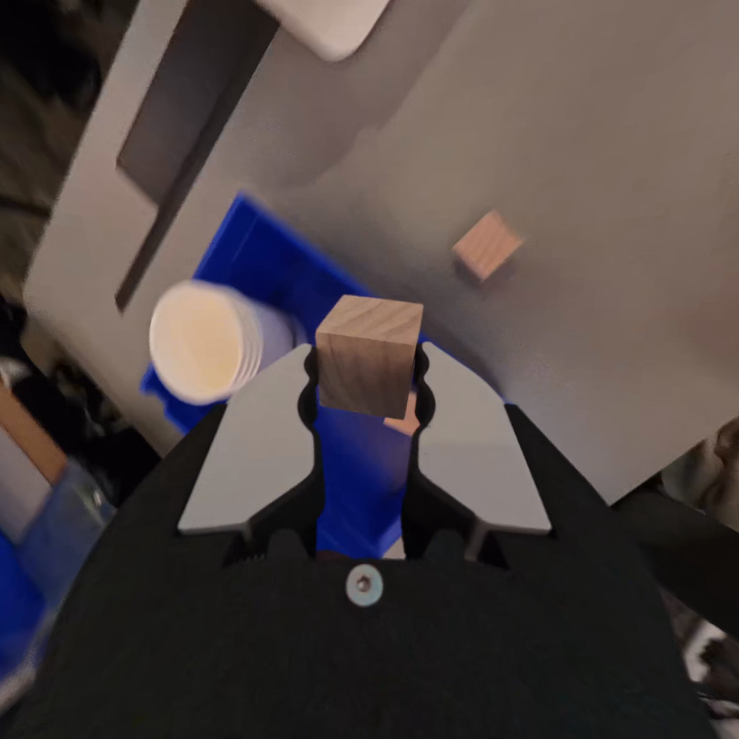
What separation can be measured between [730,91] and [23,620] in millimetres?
864

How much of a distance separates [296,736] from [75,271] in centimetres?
61.6

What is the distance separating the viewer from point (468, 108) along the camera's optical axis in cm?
28.9

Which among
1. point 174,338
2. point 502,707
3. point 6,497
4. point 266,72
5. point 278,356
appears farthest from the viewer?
point 6,497

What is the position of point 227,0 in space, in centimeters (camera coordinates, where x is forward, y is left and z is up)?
(33.6, 15.4, 40.0)

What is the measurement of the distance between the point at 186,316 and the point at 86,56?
1.893m

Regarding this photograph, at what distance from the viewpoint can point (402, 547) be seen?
36.5 centimetres

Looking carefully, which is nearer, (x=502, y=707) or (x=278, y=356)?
(x=502, y=707)

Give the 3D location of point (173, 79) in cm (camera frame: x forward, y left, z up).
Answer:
(36.6, 23.2, 34.3)

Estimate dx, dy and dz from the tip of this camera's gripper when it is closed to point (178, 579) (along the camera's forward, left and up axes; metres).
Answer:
(-0.090, 0.031, -0.045)

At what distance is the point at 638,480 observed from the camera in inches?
11.39

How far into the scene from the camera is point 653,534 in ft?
1.045

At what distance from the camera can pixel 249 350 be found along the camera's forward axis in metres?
0.241

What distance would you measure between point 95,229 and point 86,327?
14.1 cm

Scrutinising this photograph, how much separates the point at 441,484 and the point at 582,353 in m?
0.289

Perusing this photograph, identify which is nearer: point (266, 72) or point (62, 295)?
point (266, 72)

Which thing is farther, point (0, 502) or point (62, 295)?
point (62, 295)

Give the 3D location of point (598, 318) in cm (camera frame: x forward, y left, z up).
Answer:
(28.2, -20.9, 4.6)

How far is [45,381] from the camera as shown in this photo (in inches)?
33.18

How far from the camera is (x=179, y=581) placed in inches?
2.08

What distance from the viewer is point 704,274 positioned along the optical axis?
25.8 centimetres

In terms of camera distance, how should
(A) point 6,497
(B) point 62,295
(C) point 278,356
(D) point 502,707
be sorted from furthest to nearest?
1. (B) point 62,295
2. (A) point 6,497
3. (C) point 278,356
4. (D) point 502,707

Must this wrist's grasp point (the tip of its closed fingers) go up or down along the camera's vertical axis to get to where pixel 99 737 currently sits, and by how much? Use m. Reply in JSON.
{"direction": "down", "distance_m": 0.052}

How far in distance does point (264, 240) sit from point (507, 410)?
28.9cm

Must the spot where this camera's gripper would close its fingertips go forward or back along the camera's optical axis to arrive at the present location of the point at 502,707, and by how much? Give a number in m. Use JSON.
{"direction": "back", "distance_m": 0.105}

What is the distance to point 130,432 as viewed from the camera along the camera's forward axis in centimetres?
85.7

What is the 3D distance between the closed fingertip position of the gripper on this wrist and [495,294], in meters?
0.212
